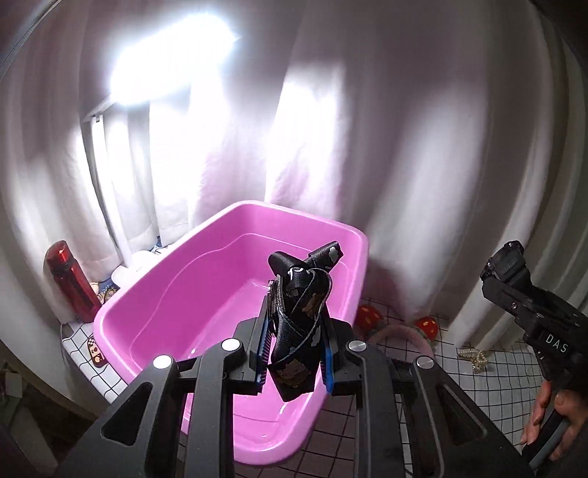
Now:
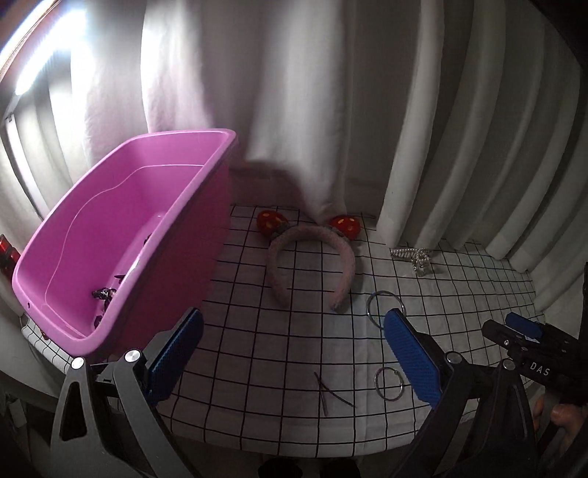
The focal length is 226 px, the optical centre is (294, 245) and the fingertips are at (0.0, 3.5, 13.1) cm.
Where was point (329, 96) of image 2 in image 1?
[453, 224]
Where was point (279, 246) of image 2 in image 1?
[376, 341]
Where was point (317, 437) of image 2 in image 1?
out of view
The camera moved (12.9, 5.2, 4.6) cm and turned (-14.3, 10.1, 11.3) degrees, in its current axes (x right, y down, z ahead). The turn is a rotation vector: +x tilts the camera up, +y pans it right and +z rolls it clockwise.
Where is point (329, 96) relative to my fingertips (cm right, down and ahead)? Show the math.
Match in image 1: (453, 224)
Lens distortion: too large to triangulate
Depth ≈ 25.2 cm
Right of the camera ≈ 4.6 cm
Down from the camera ≈ -20.0 cm
From the fingertips = (right, down, depth) − fingertips = (4.6, -20.0, 25.2) − (0.0, 3.5, 13.1) = (4.6, -23.5, 12.1) cm
Between the fingers? no
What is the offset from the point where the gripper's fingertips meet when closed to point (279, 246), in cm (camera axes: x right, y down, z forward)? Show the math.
Match in image 1: (376, 341)
Lens distortion: too large to triangulate
Depth ≈ 38.3 cm
Right of the camera ≈ -2.5 cm
Down from the camera ≈ 0.0 cm
From the fingertips = (right, down, depth) − fingertips = (-2.5, 0.0, 38.3) − (0.0, 3.5, 13.1) = (-2.5, -3.5, 25.2) cm
Between the fingers? no
